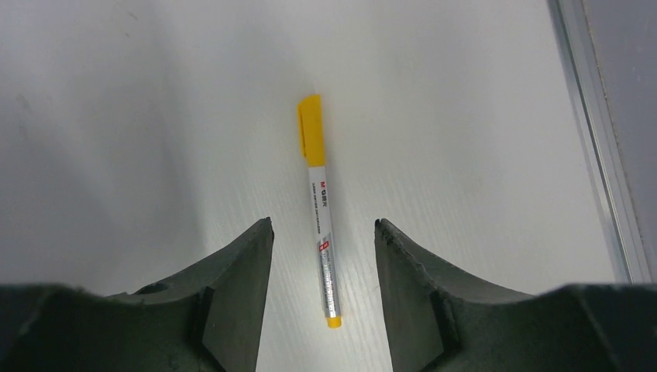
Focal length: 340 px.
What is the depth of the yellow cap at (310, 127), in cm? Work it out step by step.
True size ≈ 4.2 cm
Opposite edges: (308, 96), (313, 166)
Size in pixels = sqrt((313 - 308)^2 + (166 - 96)^2) = 70 px
Distance = focal length * true size / size in pixels = 340 * 4.2 / 70 = 20.4 cm
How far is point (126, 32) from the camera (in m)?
0.190
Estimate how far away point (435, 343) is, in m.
0.067
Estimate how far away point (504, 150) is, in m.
0.221
